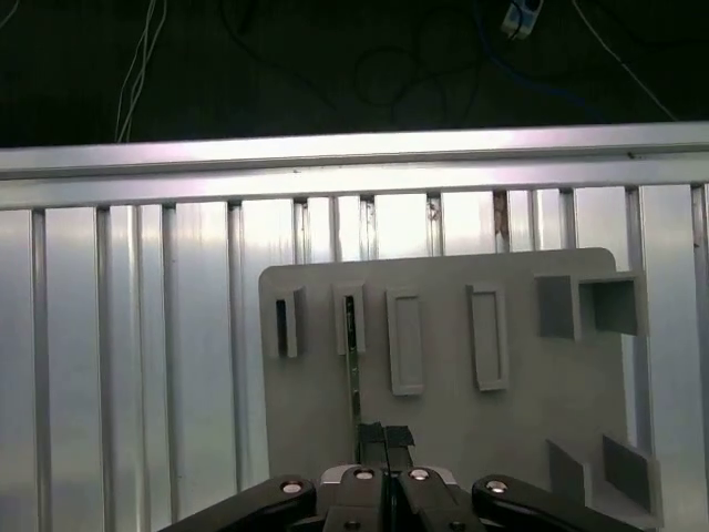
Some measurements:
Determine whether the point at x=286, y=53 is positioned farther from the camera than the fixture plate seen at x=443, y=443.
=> Yes.
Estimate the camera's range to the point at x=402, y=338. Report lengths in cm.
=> 24cm.
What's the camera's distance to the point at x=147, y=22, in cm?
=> 110cm.
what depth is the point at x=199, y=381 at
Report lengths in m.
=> 0.26m.
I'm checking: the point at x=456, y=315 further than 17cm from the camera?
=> Yes.
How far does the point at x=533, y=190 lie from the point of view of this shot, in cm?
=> 27cm.
